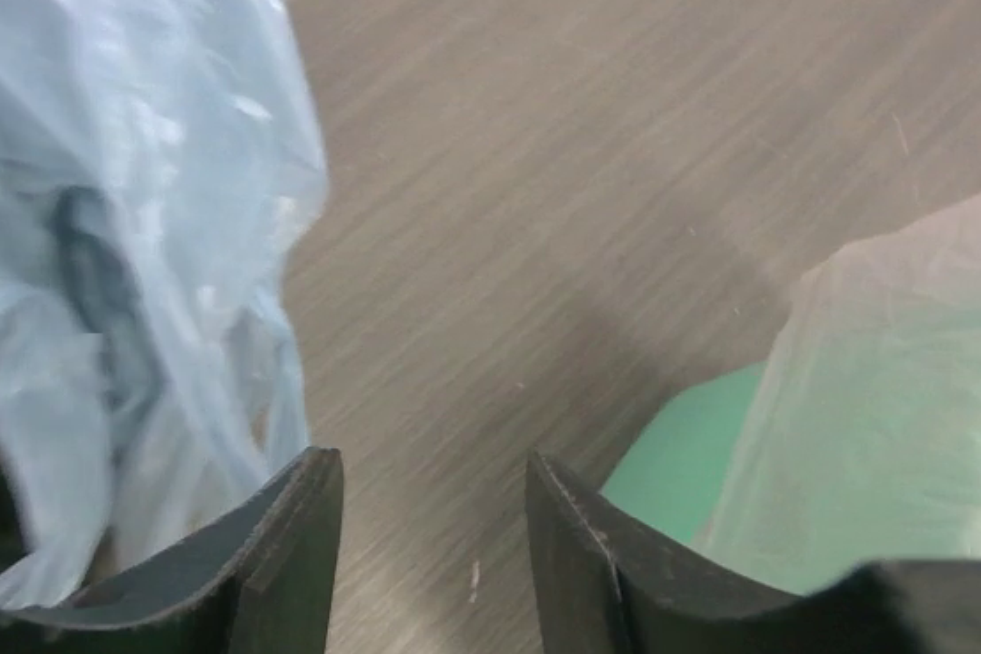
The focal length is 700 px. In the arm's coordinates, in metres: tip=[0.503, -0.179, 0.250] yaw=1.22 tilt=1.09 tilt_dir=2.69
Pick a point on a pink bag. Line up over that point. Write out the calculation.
Pink bag: pixel (889, 412)
Spot straight below the gripper: (354, 498)
Offset right in the image ≈ 0.128 m
Offset up in the image ≈ 0.016 m
Image right, in the arm's axes = (cos(yaw), sin(yaw)) = (cos(1.22), sin(1.22)) = (0.344, 0.939)
Image up, in the arm's axes = (-sin(yaw), cos(yaw)) = (-0.939, 0.344)
Move = offset right × image right + offset up × image up = 0.128 × (0.344, 0.939) + 0.016 × (-0.939, 0.344) = (0.029, 0.126) m
New position = tip + move = (0.503, -0.179) + (0.029, 0.126) = (0.532, -0.053) m
Length of the move = √(0.029² + 0.126²) = 0.129 m
Lined up before moving (within 0.02 m)? 0.129 ≥ 0.02, so no
